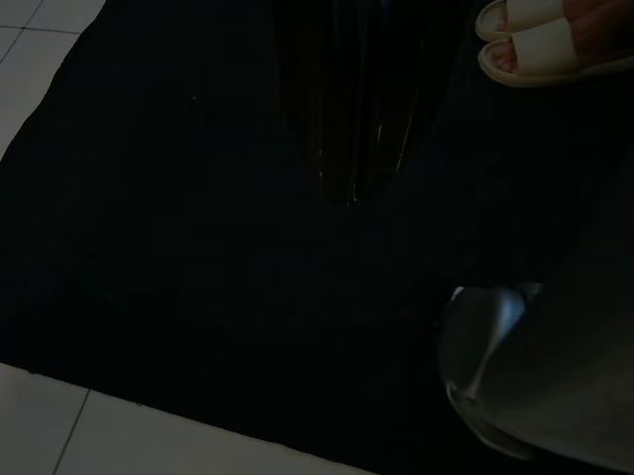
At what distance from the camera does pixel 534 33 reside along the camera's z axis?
0.500 metres

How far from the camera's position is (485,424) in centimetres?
23.7

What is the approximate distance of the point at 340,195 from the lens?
9.0 centimetres

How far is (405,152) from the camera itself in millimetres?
78

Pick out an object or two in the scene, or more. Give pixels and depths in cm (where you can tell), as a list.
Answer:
- pale slipper [546,39]: 49.3 cm
- black mat [178,247]

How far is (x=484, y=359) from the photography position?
221 millimetres

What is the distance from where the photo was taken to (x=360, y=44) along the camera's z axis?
0.205 ft

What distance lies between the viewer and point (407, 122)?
0.072 m

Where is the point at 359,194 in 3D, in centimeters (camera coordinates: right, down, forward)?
(0.9, -0.9, 8.9)

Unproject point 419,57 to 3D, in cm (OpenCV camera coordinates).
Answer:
(1.6, -2.8, 6.4)

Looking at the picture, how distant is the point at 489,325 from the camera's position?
0.234 meters
